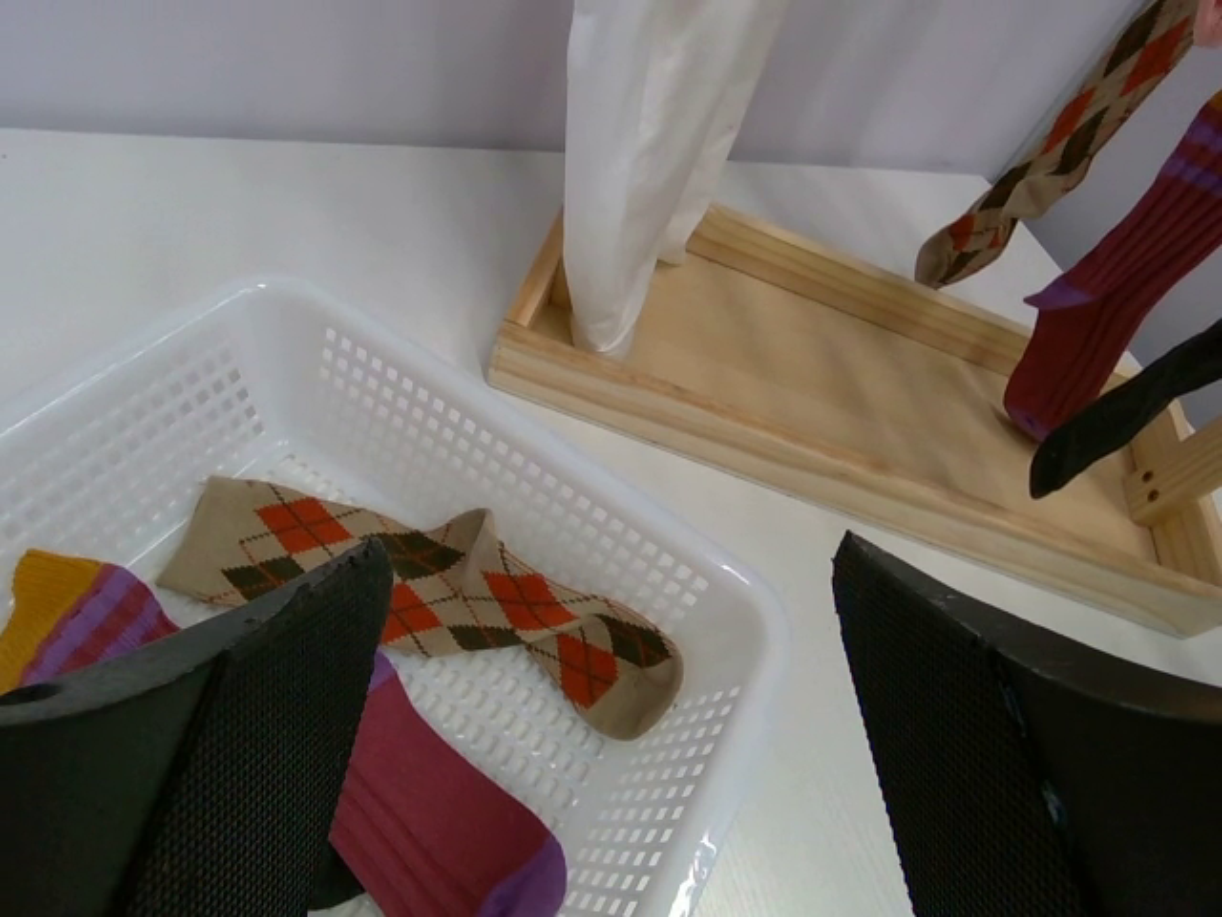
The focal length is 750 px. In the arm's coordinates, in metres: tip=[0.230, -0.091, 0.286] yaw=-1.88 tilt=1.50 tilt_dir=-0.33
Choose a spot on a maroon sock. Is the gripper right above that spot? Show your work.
Maroon sock: pixel (430, 835)
Where the gripper would land: (478, 811)
Gap right in the image: about -0.021 m
Gap up in the image: about -0.012 m
Image right, in the arm's axes = (cos(yaw), sin(yaw)) = (cos(-1.88), sin(-1.88)) = (-0.304, -0.953)
Image up, in the arm's axes = (-sin(yaw), cos(yaw)) = (0.953, -0.304)
Move = gap right * image right + gap up * image up = -0.021 * (-0.304, -0.953) + (-0.012) * (0.953, -0.304) = (-0.005, 0.024) m
New position = tip + move = (0.230, -0.091) + (-0.005, 0.024) = (0.225, -0.067) m
Length of the move = sqrt((-0.005)^2 + 0.024^2) = 0.025 m
Lined up (within 0.02 m)? 0.025 >= 0.02, so no
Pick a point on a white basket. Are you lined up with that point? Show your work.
White basket: pixel (273, 383)
Where the gripper would land: (478, 811)
Gap right in the image: about -0.141 m
Gap up in the image: about 0.211 m
Image right, in the arm's axes = (cos(yaw), sin(yaw)) = (cos(-1.88), sin(-1.88)) = (-0.304, -0.953)
Image up, in the arm's axes = (-sin(yaw), cos(yaw)) = (0.953, -0.304)
Move = gap right * image right + gap up * image up = -0.141 * (-0.304, -0.953) + 0.211 * (0.953, -0.304) = (0.244, 0.070) m
New position = tip + move = (0.230, -0.091) + (0.244, 0.070) = (0.474, -0.021) m
Length of the move = sqrt(0.244^2 + 0.070^2) = 0.254 m
Lined up (within 0.02 m)? 0.254 >= 0.02, so no
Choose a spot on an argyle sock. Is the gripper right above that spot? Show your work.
Argyle sock: pixel (464, 597)
Where the gripper would land: (478, 811)
Gap right in the image: about -0.019 m
Gap up in the image: about 0.105 m
Image right, in the arm's axes = (cos(yaw), sin(yaw)) = (cos(-1.88), sin(-1.88)) = (-0.304, -0.953)
Image up, in the arm's axes = (-sin(yaw), cos(yaw)) = (0.953, -0.304)
Move = gap right * image right + gap up * image up = -0.019 * (-0.304, -0.953) + 0.105 * (0.953, -0.304) = (0.106, -0.014) m
New position = tip + move = (0.230, -0.091) + (0.106, -0.014) = (0.336, -0.105) m
Length of the move = sqrt(0.106^2 + (-0.014)^2) = 0.107 m
Lined up (within 0.02 m)? 0.107 >= 0.02, so no
